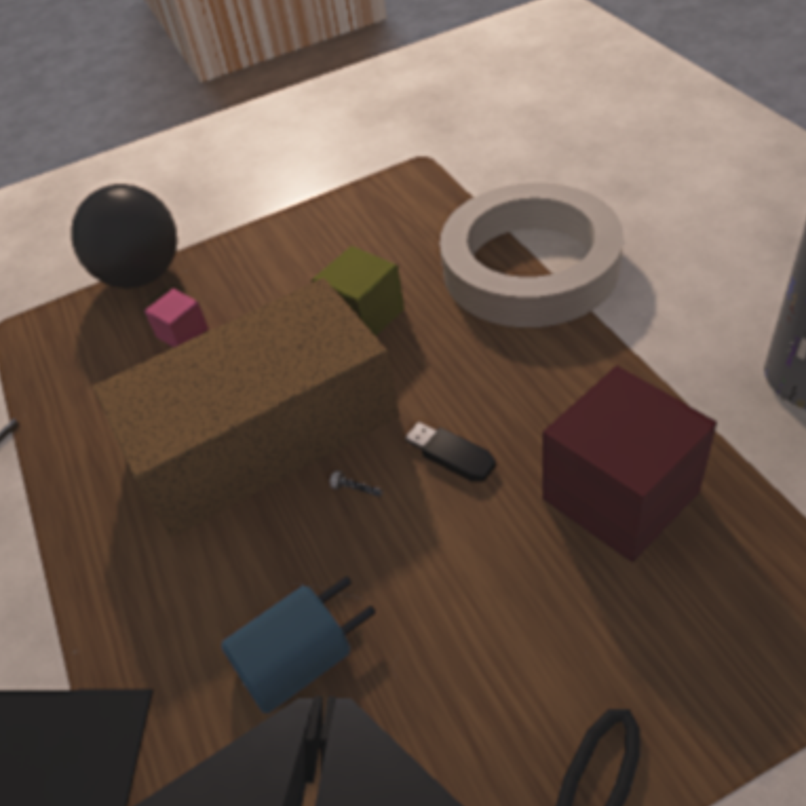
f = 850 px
**Question:** Would you need to slide right to line up with the cube near (625, 461)?
**Answer:** Yes.

**Question:** Would you need to slide right to line up with the tile near (24, 783)?
**Answer:** No.

**Question:** Would you need to slide right to line up with the charger near (290, 644)?
**Answer:** No.

